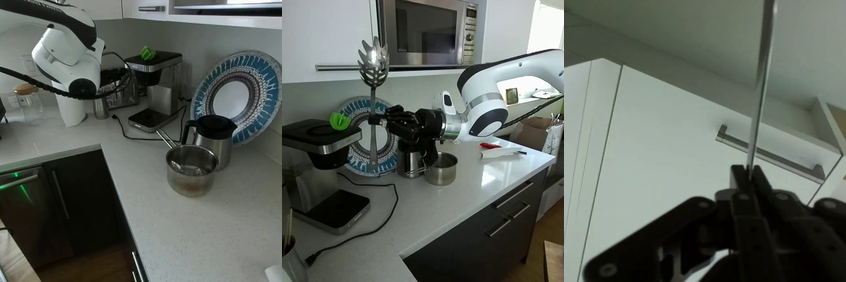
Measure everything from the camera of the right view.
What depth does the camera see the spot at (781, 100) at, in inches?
It's about 29.5 in away.
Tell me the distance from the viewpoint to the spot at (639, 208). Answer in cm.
Its depth is about 57.6 cm.
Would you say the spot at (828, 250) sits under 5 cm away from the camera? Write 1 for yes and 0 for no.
0
